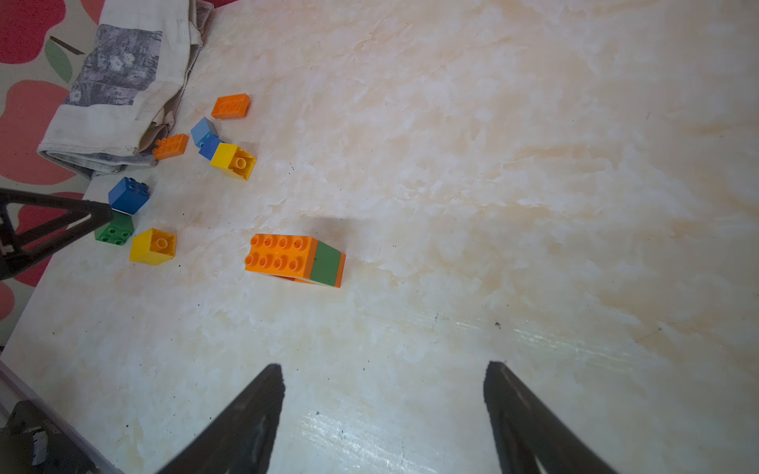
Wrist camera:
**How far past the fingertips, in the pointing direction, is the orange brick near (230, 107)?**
Counting only the direction the gripper points, the orange brick near (230, 107) is ahead of the jaw tips by 37.6 centimetres.

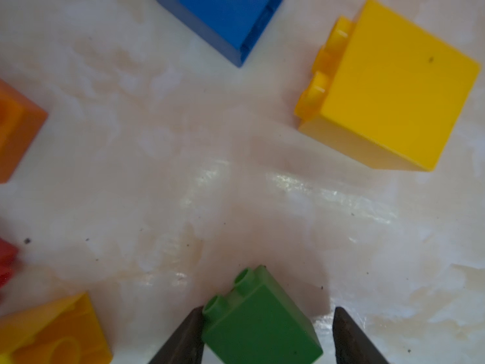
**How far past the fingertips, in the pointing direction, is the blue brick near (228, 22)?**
Counting only the direction the gripper points, the blue brick near (228, 22) is ahead of the jaw tips by 2.5 centimetres.

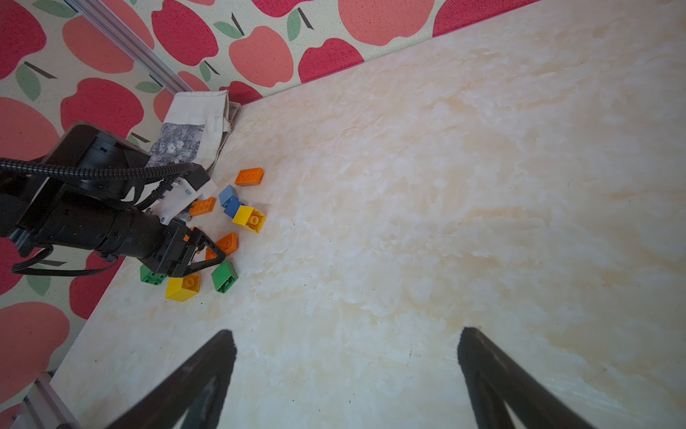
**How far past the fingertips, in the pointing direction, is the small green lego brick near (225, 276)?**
Counting only the direction the gripper points, the small green lego brick near (225, 276) is ahead of the jaw tips by 23.0 centimetres.

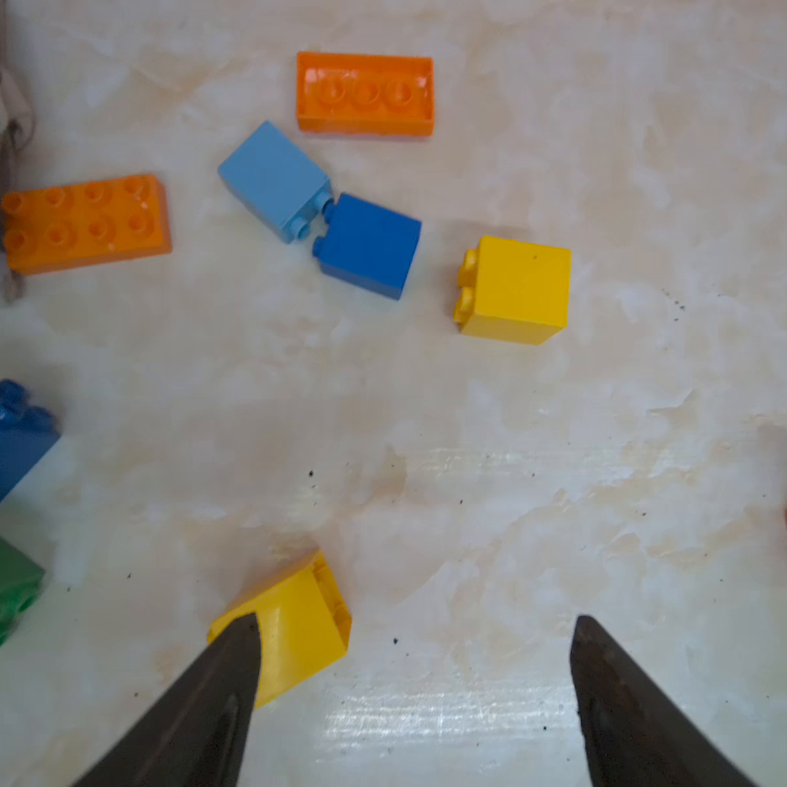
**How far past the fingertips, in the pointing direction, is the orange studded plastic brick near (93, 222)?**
Counting only the direction the gripper points, the orange studded plastic brick near (93, 222) is ahead of the jaw tips by 13.5 centimetres.

